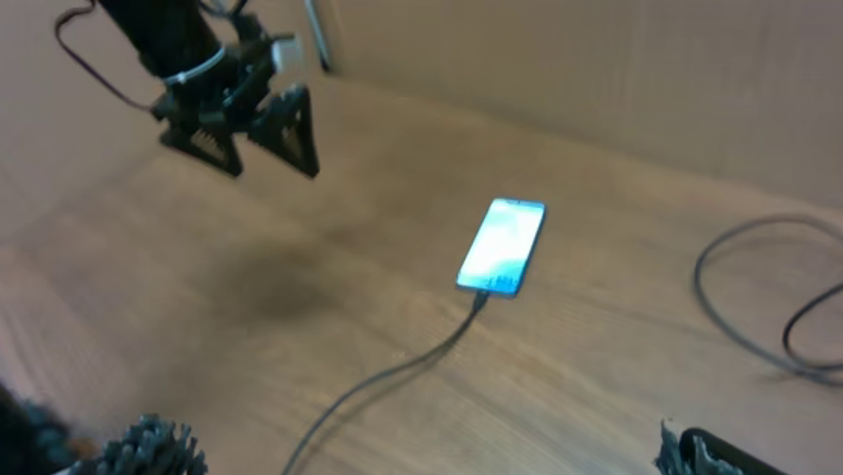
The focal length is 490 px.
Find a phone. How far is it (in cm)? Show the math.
Position in the image: (499, 252)
Endpoints: (476, 236), (529, 255)
Size in the image = sqrt((529 - 476)^2 + (255 - 236)^2) = 56 px
Physical size ≈ 7.3 cm
Depth = focal length * physical size / size in the image = 490 * 7.3 / 56 = 63.9 cm
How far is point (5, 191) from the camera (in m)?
0.80
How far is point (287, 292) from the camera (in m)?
0.62
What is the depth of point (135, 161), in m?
0.93
